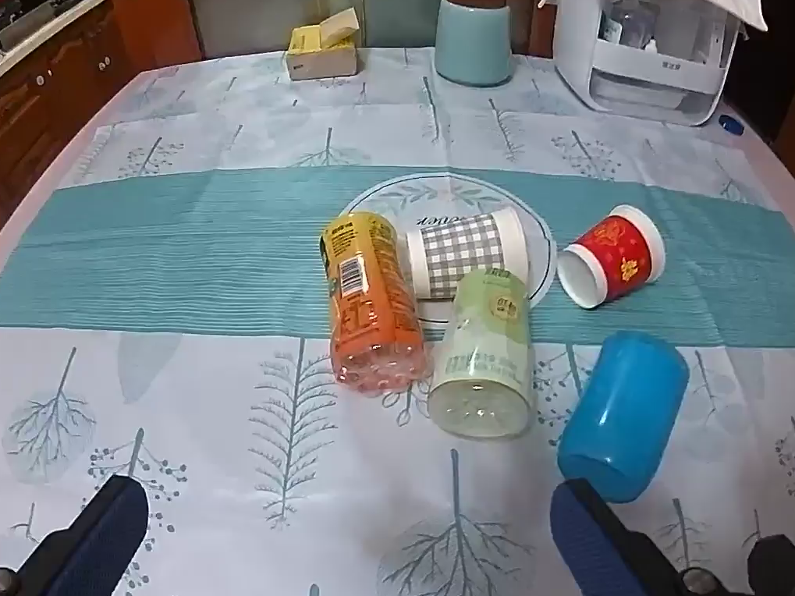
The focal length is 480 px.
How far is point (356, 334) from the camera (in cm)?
30.3
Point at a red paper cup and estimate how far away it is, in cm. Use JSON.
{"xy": [613, 258], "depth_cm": 33.9}
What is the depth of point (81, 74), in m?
1.63
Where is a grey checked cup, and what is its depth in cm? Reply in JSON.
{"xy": [469, 254], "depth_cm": 34.5}
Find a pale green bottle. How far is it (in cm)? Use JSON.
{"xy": [484, 360], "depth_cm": 27.7}
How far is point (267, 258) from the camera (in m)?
0.43
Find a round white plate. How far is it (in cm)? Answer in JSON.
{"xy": [543, 231], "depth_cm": 43.7}
